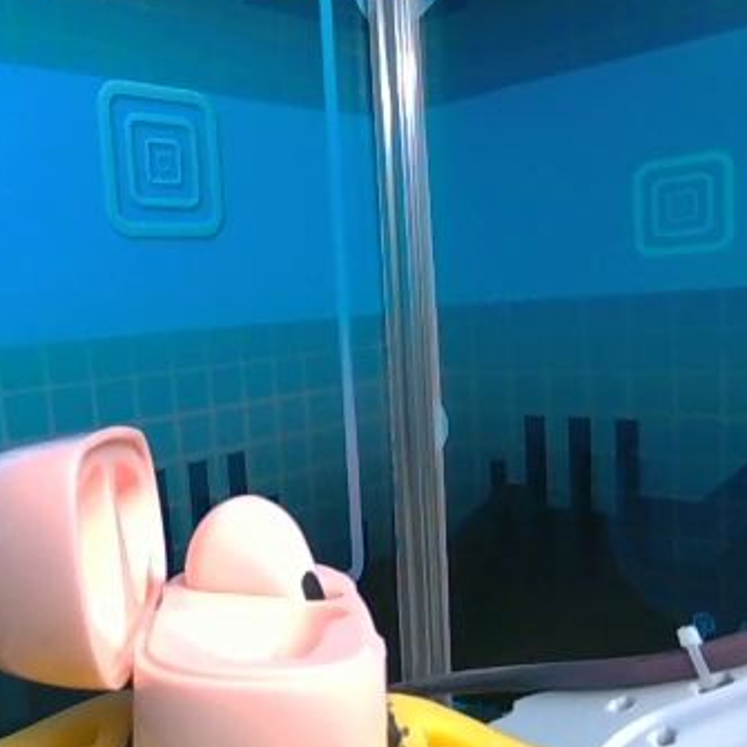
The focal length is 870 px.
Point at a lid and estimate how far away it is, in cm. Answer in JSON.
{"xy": [52, 556], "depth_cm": 6.7}
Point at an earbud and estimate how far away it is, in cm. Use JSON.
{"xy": [248, 549], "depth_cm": 7.8}
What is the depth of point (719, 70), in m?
0.651
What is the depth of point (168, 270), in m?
0.686
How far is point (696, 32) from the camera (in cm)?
65.8
